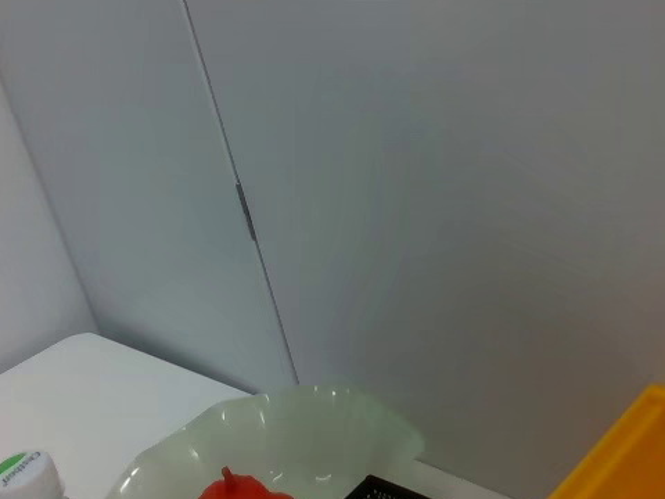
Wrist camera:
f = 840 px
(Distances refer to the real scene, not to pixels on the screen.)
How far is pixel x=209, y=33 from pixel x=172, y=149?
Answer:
I get 13.5 centimetres.
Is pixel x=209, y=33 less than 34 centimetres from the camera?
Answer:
No
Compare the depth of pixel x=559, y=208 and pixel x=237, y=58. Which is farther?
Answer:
Pixel x=237, y=58 sits farther back.
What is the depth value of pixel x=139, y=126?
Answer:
70.9 centimetres from the camera.
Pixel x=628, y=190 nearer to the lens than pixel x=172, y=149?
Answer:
Yes
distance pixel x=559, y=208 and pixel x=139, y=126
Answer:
About 40.3 centimetres apart.
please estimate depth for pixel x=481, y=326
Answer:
It's about 50.9 centimetres away.
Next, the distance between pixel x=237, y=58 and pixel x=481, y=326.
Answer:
Roughly 24.1 centimetres in a straight line.
